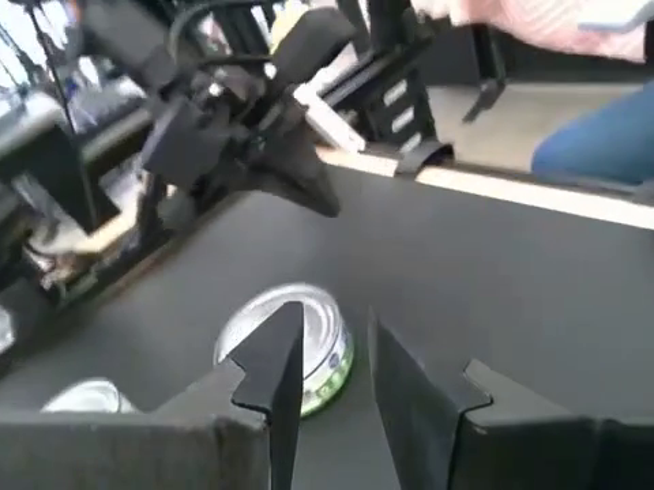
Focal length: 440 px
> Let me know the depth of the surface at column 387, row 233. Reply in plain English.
Depth: 14.5 inches.
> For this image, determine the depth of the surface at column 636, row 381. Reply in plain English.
Somewhere near 8.3 inches.
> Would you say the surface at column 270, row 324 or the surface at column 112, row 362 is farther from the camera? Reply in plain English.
The surface at column 112, row 362 is further.
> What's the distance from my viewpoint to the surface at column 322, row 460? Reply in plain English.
9.3 inches.
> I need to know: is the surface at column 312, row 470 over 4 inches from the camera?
Yep
